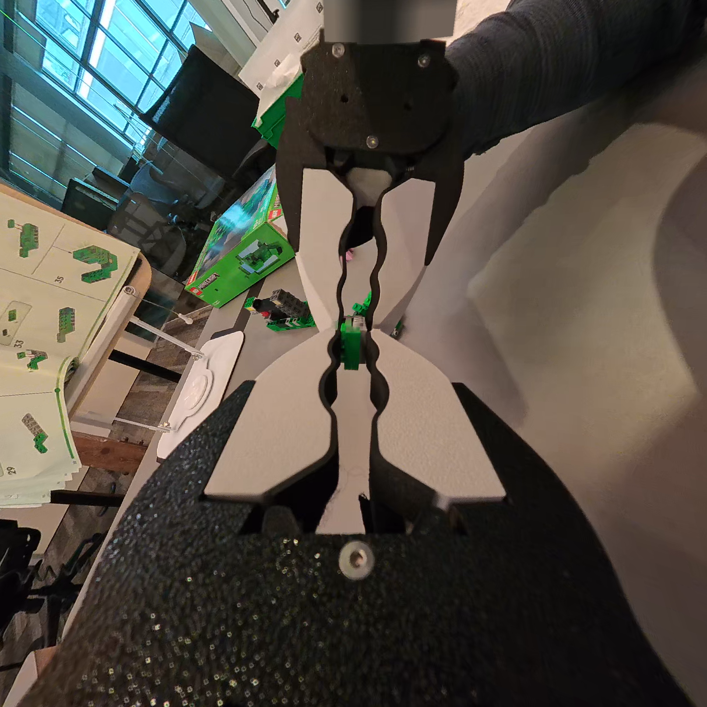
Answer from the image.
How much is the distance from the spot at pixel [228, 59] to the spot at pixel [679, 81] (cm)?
473.5 centimetres.
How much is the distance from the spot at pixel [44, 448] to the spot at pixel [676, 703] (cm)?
48.0 centimetres.
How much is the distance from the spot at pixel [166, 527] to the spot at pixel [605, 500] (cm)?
20.0 centimetres.
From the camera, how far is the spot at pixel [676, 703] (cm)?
3.9 centimetres.
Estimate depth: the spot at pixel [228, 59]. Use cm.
336.4 centimetres.
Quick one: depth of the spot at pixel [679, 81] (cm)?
22.8 centimetres.
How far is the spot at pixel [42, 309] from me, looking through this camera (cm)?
37.3 centimetres.
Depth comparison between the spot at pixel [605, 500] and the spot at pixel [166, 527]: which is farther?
The spot at pixel [605, 500].
